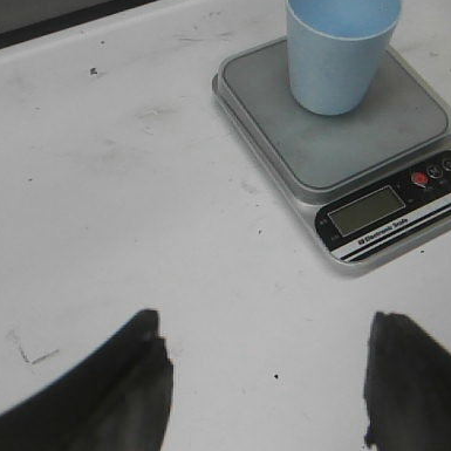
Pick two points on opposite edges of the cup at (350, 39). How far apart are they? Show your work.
Physical size ≈ 6.6 cm
Endpoints: (287, 39), (389, 39)
Apparent size = 389 - 287 = 102 px
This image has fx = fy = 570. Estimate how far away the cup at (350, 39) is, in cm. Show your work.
Distance from the camera = focal length · physical size / apparent size = 570 · 6.6 / 102 = 36.9 cm
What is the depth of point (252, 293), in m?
0.39
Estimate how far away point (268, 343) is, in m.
0.37
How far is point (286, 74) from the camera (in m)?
0.45
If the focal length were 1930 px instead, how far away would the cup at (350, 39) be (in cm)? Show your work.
Distance from the camera = focal length · physical size / apparent size = 1930 · 6.6 / 102 = 124.9 cm
